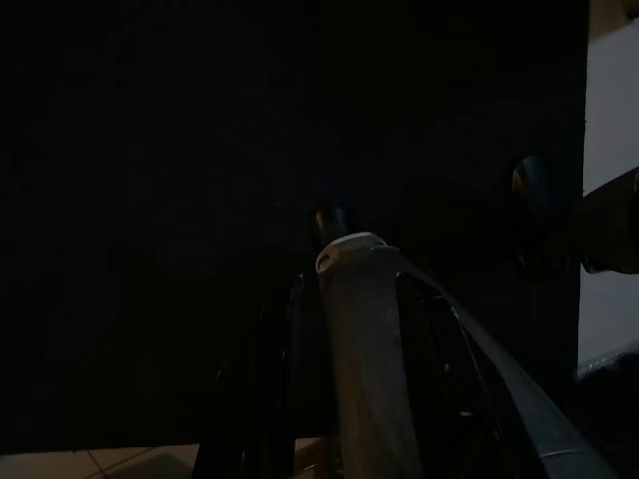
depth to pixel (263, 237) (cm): 63.8
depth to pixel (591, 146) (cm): 60.5
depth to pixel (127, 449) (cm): 78.6
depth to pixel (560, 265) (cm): 61.5
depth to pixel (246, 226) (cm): 63.6
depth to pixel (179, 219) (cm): 63.6
